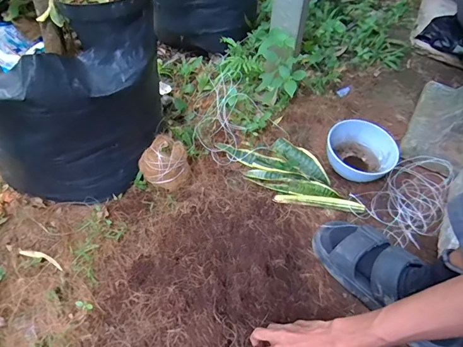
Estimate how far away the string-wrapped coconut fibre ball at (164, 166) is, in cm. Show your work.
Endpoints: (145, 149), (185, 181)
Physical size ≈ 10.4 cm
Apparent size = √((185 - 145)² + (181 - 149)²) = 51 px
Focal length ≈ 350 px
Depth = focal length × physical size / apparent size = 350 × 10.4 / 51 = 71.4 cm
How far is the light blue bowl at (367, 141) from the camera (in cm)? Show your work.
Endpoints: (326, 150), (399, 150)
Physical size ≈ 16.0 cm
Apparent size = 399 - 326 = 73 px
Depth = focal length × physical size / apparent size = 350 × 16.0 / 73 = 76.7 cm
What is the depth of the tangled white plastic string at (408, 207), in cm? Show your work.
Endpoints: (349, 195), (448, 195)
Physical size ≈ 21.0 cm
Apparent size = 448 - 349 = 99 px
Depth = focal length × physical size / apparent size = 350 × 21.0 / 99 = 74.2 cm
